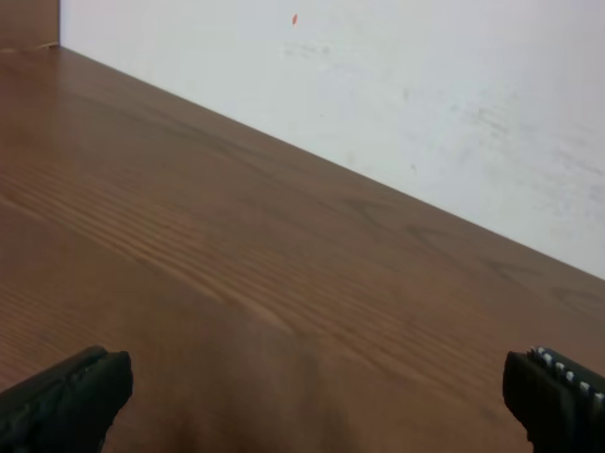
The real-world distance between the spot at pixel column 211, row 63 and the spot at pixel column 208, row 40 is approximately 3.0 cm.
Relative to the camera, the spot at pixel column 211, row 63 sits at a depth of 59.9 cm.
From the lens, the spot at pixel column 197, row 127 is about 56.6 cm away.
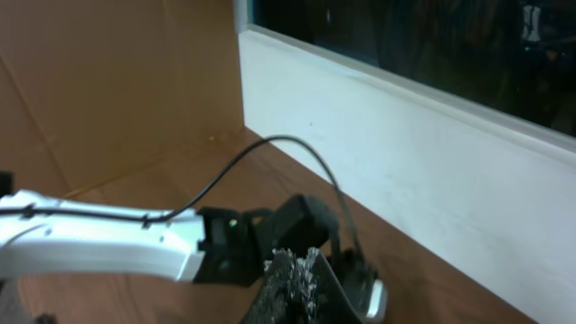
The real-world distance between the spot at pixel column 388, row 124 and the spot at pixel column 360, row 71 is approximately 14.4 cm.
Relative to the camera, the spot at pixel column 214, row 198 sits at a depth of 93.7 cm.
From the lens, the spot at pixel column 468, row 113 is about 60.8 cm away.
